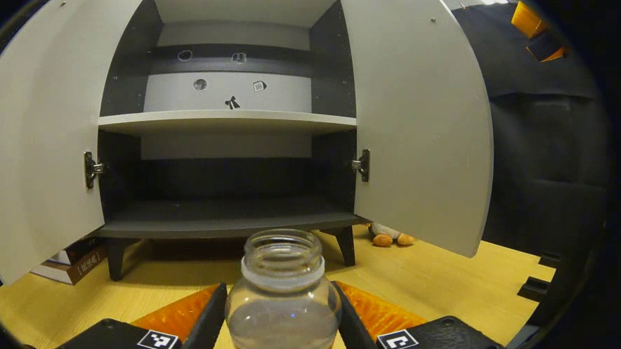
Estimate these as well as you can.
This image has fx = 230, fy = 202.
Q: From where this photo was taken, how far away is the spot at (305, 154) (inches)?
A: Approx. 24.4 in
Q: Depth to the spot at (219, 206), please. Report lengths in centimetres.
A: Approx. 44.1 cm
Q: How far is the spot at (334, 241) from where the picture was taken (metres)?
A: Approx. 0.547 m
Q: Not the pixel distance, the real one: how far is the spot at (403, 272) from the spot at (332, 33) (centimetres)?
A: Approx. 64.7 cm
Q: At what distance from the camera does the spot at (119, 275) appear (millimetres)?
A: Approx. 264 mm
